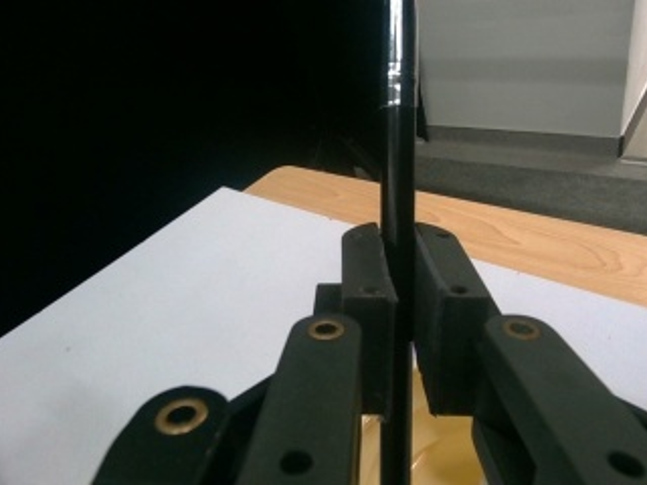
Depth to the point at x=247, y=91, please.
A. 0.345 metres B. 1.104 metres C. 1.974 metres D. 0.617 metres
B.

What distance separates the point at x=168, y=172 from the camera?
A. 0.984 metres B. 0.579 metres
A.

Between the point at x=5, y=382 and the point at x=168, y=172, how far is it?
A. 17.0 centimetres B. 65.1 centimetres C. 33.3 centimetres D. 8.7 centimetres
B.

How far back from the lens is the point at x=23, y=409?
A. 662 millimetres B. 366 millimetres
B.

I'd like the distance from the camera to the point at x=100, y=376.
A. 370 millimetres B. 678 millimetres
A.

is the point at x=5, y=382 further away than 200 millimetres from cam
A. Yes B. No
A.

